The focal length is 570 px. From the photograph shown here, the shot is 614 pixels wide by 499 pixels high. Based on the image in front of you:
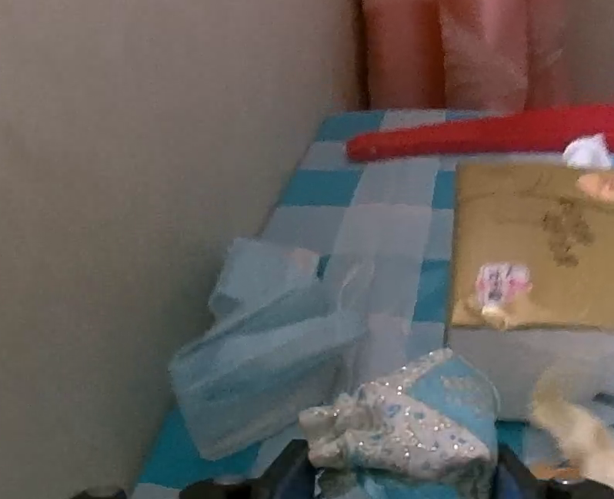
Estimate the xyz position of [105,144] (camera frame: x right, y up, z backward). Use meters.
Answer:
(-0.083, 0.044, -0.223)

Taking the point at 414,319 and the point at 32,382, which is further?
the point at 414,319

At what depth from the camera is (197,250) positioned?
0.309 meters

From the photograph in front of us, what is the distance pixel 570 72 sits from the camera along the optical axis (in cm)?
107.4

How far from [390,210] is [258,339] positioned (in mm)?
186

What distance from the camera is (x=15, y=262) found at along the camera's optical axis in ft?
0.578

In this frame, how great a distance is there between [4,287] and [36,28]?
8.8cm

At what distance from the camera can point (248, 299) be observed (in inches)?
10.72

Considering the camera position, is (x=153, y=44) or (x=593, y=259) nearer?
(x=593, y=259)

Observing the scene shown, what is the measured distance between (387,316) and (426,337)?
0.089 ft

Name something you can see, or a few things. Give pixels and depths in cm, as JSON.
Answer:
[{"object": "blue sequinned pouch", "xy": [408, 426], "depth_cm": 13.1}]

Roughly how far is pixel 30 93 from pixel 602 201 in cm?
25.1

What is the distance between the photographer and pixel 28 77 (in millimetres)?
175

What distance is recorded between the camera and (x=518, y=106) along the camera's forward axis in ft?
1.885

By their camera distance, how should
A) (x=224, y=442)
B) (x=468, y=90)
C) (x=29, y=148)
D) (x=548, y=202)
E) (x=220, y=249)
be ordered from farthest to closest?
(x=468, y=90) > (x=220, y=249) > (x=548, y=202) > (x=224, y=442) > (x=29, y=148)

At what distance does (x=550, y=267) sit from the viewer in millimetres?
216

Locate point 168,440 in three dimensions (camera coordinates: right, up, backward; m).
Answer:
(-0.068, -0.088, -0.255)

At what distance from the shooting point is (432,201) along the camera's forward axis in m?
0.392
